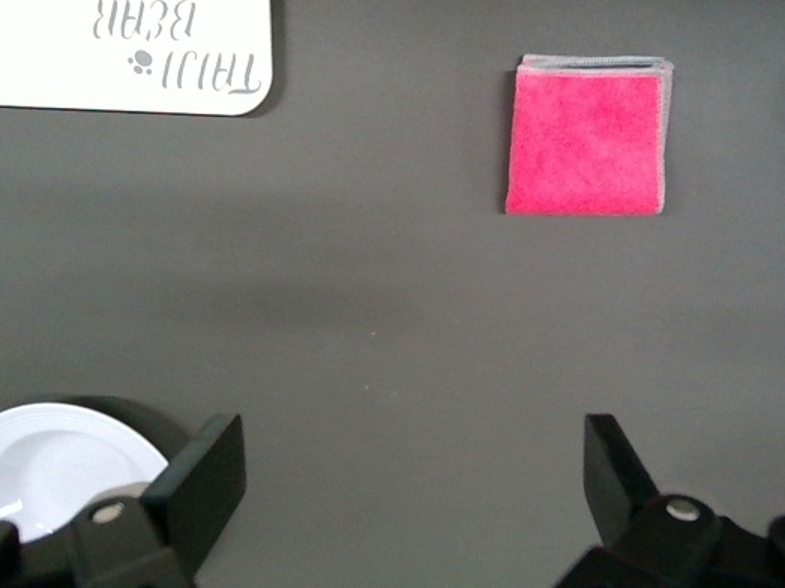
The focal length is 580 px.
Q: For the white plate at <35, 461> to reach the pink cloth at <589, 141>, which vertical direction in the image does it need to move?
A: Up
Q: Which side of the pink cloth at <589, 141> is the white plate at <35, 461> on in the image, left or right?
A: Left
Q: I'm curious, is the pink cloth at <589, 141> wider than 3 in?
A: Yes
